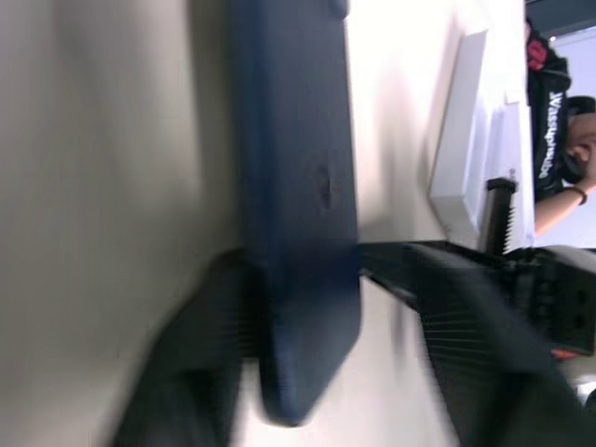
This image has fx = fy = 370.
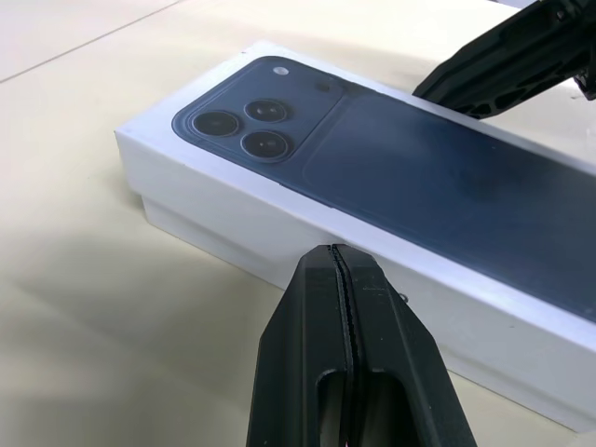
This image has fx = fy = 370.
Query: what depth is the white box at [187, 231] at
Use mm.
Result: Around 129 mm
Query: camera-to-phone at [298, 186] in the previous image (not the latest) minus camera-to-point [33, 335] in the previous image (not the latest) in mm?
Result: Around 34 mm
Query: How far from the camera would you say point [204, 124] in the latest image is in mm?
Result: Around 115 mm
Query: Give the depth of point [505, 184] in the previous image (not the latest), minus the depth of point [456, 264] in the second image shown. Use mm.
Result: 97 mm
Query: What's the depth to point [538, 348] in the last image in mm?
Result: Around 90 mm
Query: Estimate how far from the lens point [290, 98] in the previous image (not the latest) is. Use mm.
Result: Around 98 mm
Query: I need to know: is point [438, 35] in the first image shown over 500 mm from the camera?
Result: No
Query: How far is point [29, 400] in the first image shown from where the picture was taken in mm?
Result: Around 64 mm
